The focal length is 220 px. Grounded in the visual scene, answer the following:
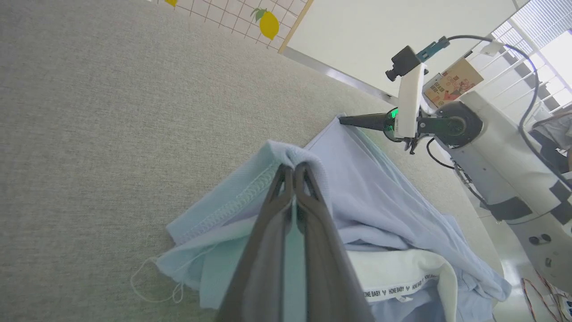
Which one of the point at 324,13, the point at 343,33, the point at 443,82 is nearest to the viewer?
the point at 324,13

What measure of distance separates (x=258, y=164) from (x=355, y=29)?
1.225 meters

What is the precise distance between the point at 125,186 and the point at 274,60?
297 mm

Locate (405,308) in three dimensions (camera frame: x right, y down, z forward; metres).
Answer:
(0.123, 0.161, 0.217)

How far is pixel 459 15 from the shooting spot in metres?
1.120

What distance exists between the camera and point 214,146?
0.662ft

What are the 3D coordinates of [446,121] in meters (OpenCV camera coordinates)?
(0.203, -0.039, 0.270)

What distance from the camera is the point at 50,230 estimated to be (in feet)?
0.384

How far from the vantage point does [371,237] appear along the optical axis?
243mm

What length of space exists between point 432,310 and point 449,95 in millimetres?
2887

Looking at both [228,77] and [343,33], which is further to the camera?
[343,33]

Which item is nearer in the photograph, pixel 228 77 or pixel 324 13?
pixel 228 77

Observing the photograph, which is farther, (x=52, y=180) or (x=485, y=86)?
(x=485, y=86)

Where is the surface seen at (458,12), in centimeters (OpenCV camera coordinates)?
(91.1, -73.6, 110.2)

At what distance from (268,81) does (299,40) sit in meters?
0.914

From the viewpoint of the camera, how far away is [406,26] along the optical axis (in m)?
1.128

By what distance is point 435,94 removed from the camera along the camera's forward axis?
8.226 feet

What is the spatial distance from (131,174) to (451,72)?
3046 mm

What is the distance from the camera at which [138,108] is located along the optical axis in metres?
0.181

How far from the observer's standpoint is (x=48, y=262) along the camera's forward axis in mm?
110

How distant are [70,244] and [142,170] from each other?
5.9 cm

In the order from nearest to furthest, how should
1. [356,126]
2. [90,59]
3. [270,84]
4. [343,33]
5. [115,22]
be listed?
[90,59] → [115,22] → [270,84] → [356,126] → [343,33]

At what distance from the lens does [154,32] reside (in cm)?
24.3
